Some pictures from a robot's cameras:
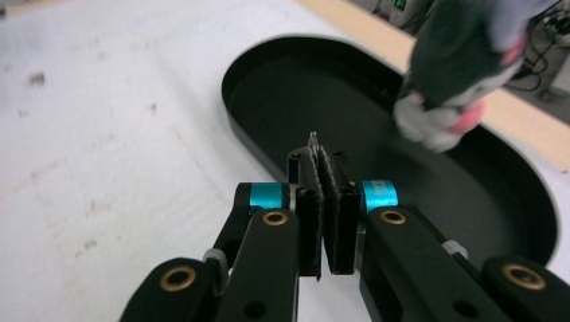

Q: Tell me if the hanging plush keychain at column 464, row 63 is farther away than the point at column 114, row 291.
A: no
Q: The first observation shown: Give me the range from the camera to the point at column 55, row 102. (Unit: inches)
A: 12.2 inches
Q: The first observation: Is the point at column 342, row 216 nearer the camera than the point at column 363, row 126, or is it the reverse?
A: the point at column 342, row 216
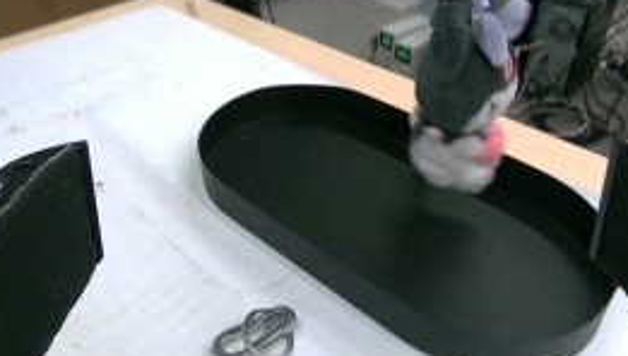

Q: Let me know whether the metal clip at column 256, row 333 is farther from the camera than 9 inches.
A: yes
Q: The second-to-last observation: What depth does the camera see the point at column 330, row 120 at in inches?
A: 11.2 inches
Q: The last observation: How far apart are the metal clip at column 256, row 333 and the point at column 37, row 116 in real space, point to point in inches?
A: 12.5 inches
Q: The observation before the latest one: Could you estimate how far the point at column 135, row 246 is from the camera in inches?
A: 8.6 inches
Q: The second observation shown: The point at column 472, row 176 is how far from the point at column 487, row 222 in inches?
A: 2.0 inches
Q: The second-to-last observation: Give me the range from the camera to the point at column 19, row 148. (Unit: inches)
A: 10.9 inches
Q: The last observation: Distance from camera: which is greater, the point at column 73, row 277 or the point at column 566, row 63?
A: the point at column 566, row 63
